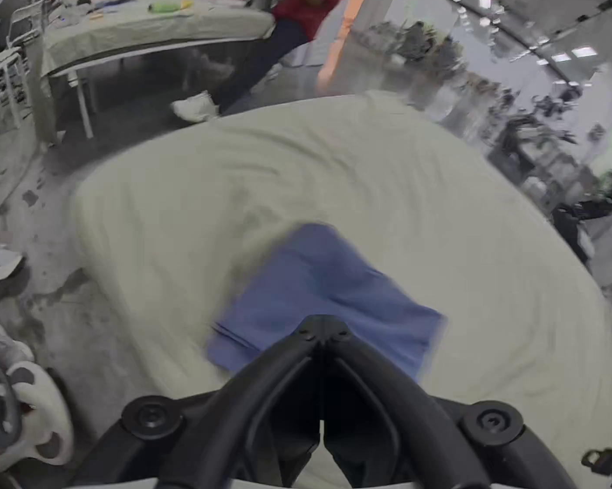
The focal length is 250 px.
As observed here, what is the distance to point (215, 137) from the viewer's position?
15.38 inches

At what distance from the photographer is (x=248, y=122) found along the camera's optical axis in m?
0.45

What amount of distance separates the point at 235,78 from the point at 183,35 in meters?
0.44

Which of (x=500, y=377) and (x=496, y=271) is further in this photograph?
(x=496, y=271)

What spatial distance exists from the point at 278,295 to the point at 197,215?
0.15 m

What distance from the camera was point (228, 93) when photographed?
1172 mm

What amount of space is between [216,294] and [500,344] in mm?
437

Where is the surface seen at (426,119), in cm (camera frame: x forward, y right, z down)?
(85.9, 50.2, -51.4)

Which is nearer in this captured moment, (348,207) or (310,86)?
(348,207)

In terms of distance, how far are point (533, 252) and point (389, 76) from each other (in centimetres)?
400.0

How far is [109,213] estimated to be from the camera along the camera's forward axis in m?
0.26

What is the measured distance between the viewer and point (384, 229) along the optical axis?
38.6cm

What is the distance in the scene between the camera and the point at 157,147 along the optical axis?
0.34 meters

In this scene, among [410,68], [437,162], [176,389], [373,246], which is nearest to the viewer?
[176,389]

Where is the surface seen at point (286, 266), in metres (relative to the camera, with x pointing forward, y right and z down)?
(0.269, -0.021, 0.024)

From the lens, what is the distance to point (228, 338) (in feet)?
0.73

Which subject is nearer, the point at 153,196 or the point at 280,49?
the point at 153,196

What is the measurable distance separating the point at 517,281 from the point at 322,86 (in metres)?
2.22

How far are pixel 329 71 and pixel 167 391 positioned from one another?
3.05m

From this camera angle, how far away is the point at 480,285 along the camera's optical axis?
1.252ft

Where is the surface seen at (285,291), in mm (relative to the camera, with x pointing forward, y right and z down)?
(253, -21, 49)

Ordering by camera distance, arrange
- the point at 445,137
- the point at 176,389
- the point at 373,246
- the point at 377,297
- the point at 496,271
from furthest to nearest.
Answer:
the point at 445,137 > the point at 496,271 > the point at 373,246 > the point at 377,297 > the point at 176,389

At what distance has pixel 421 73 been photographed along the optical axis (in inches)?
182.81
